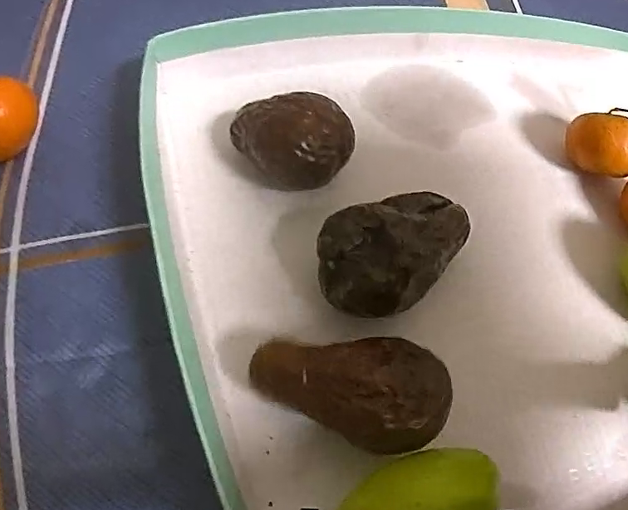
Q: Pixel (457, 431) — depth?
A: Roughly 0.150 m.
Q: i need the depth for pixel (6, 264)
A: It's about 0.164 m away.
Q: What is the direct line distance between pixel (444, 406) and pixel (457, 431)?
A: About 0.025 m apart.
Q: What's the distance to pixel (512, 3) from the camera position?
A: 0.258 m.
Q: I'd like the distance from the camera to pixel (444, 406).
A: The depth is 0.132 m.
